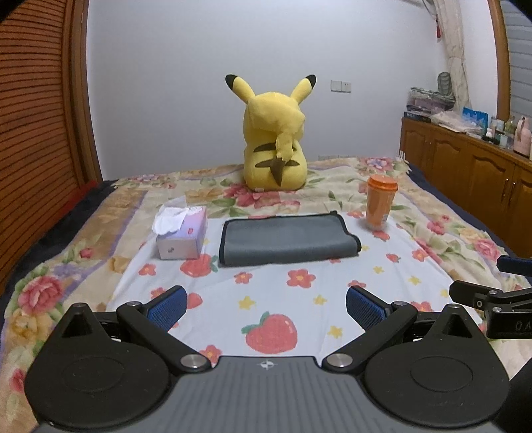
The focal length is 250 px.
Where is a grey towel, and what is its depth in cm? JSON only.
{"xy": [288, 239], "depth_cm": 56.0}
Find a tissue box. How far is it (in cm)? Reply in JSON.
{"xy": [181, 233], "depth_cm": 49.8}
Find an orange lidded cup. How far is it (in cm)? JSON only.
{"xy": [381, 203], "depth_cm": 57.2}
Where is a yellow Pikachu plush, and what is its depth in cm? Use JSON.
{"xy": [274, 140], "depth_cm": 81.9}
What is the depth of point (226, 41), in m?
1.37
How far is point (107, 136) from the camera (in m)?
1.57
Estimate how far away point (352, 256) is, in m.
0.52
